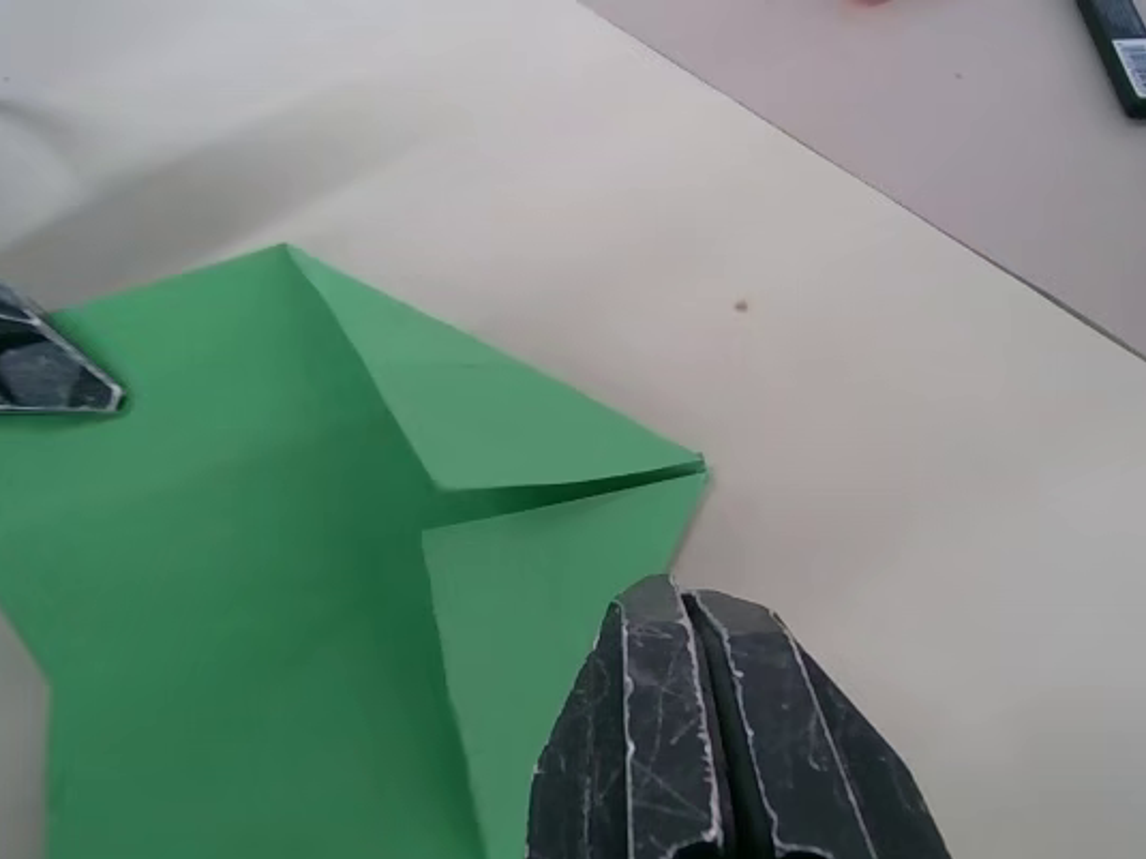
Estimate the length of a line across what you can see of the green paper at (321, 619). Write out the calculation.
Real span ≈ 13.9 cm
Endpoints: (50, 680), (677, 540)
Apparent span = √((677 - 50)² + (680 - 540)²) = 642 px
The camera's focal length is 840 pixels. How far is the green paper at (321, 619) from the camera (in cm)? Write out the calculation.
Distance = focal length · real span / apparent span = 840 · 13.9 / 642 = 18.2 cm
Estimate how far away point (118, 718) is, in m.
0.17
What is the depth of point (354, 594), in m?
0.18
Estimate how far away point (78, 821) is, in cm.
16.5
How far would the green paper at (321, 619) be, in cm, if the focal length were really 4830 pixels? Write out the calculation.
Distance = focal length · real span / apparent span = 4830 · 13.9 / 642 = 104.6 cm
